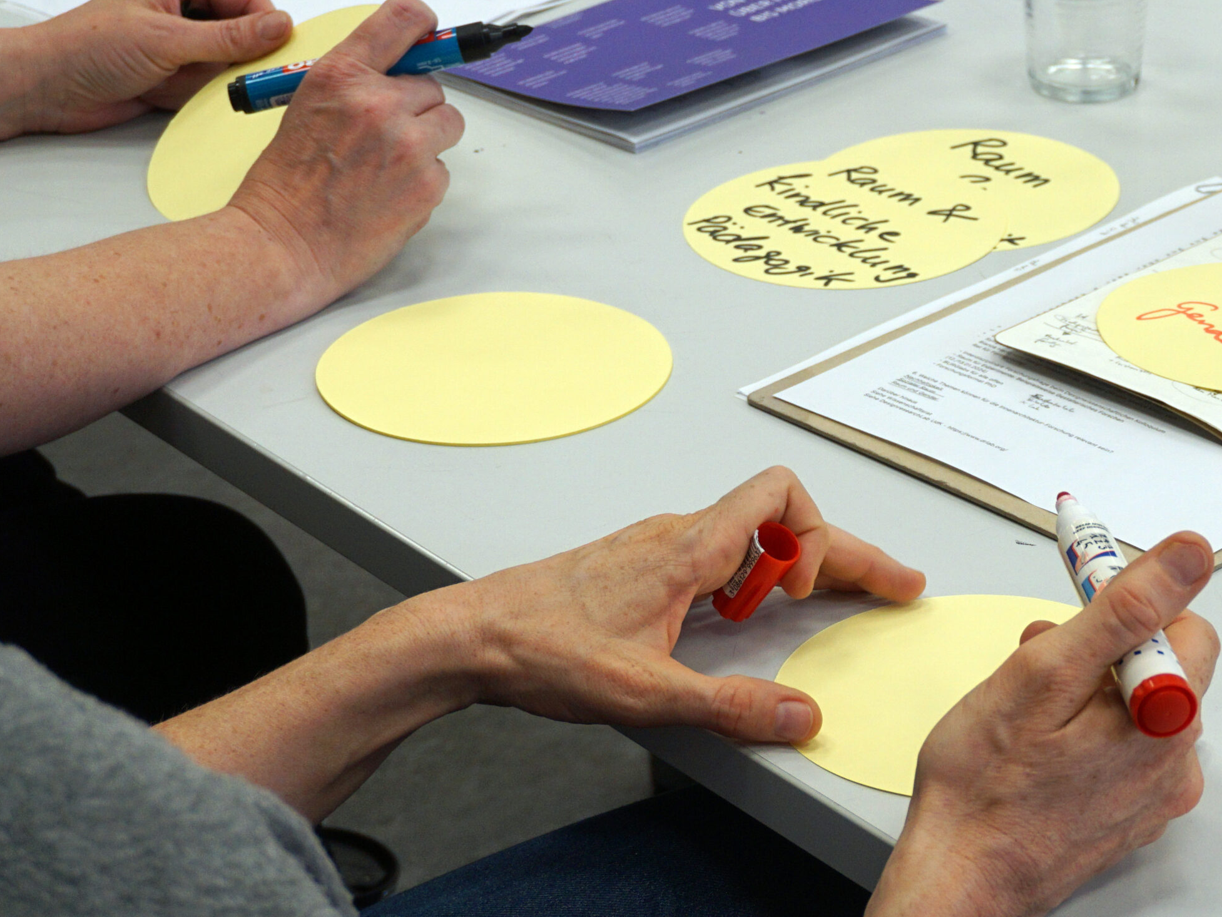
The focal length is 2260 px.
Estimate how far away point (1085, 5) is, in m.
1.112
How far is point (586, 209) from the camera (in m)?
1.048
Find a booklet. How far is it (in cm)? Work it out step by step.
Location: (694, 53)
Opposite edges: (444, 82), (930, 0)
Size in pixels = √((930 - 444)² + (82 - 0)²) = 493 px
True size ≈ 25.5 cm
Depth = focal length × true size / size in pixels = 2260 × 25.5 / 493 = 116.9 cm
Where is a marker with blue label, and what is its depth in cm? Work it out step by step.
Location: (409, 64)
Opposite edges: (226, 96), (530, 29)
Size in pixels = √((530 - 226)² + (96 - 29)²) = 311 px
True size ≈ 14.2 cm
Depth = focal length × true size / size in pixels = 2260 × 14.2 / 311 = 103.2 cm
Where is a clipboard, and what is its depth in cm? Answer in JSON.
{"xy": [1013, 501], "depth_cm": 83.0}
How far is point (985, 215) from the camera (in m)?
1.020
